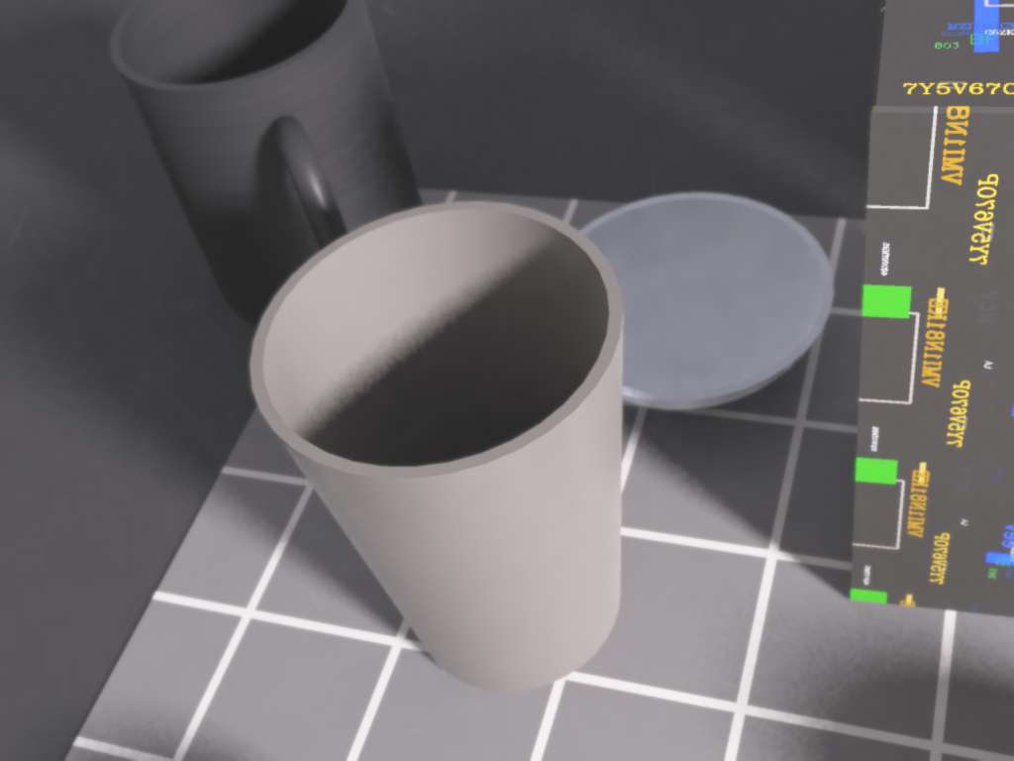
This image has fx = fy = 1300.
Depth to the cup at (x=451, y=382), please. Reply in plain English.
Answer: The cup at (x=451, y=382) sits 0.35 metres from the camera.
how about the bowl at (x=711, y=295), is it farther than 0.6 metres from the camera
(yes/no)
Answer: No.
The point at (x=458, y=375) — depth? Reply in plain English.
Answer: From where the picture was taken, the point at (x=458, y=375) is about 0.35 metres away.
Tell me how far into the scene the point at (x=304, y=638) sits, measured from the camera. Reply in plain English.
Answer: From the lens, the point at (x=304, y=638) is about 0.38 metres away.
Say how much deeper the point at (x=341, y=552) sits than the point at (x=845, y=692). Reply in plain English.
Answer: The depth offset of the point at (x=341, y=552) relative to the point at (x=845, y=692) is 0.06 metres.
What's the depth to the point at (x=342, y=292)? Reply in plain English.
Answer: The point at (x=342, y=292) lies at roughly 0.32 metres from the camera.
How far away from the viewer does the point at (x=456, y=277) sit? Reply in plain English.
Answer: Seen from the camera, the point at (x=456, y=277) lies at a depth of 0.33 metres.
